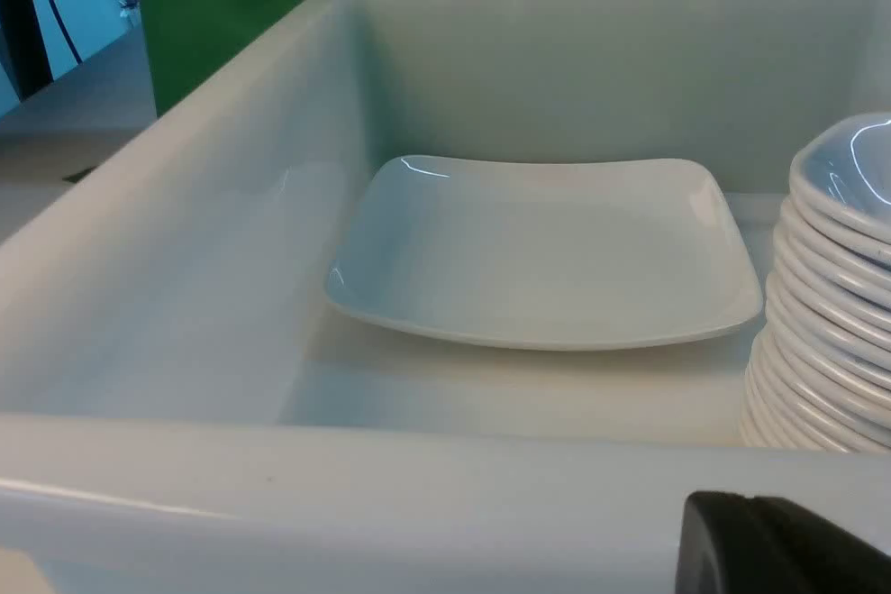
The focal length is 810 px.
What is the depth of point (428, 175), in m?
0.60
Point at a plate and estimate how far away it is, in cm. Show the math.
Position in the image: (503, 255)
Opposite edges: (339, 251), (748, 256)
Size in pixels = √((748 - 339)² + (256 - 251)²) = 409 px
Actual size ≈ 24.2 cm
Distance = focal length · actual size / size in pixels = 810 · 24.2 / 409 = 47.9 cm
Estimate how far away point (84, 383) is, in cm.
24.3
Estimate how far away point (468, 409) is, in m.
0.40
